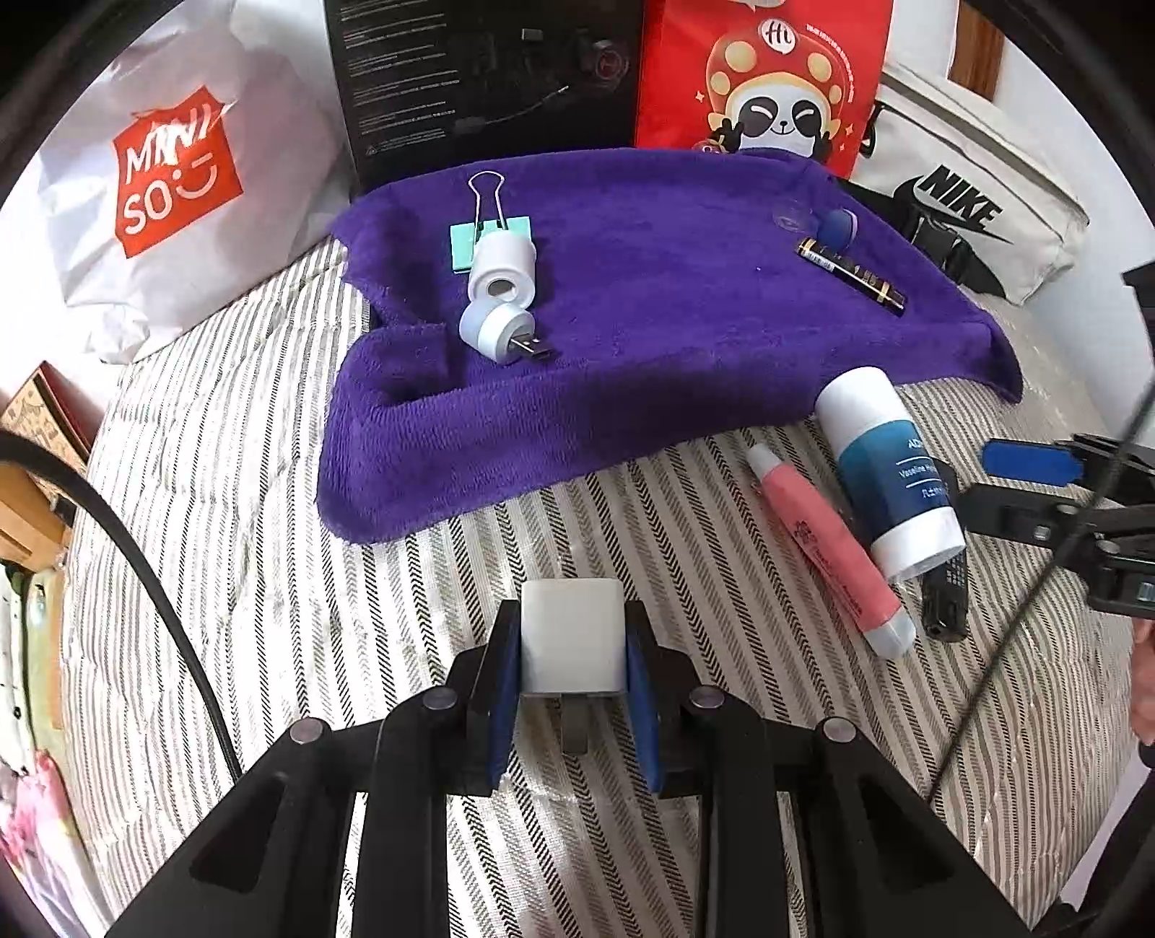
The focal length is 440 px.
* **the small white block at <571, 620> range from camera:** 102 mm
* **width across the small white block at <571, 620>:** 24 mm
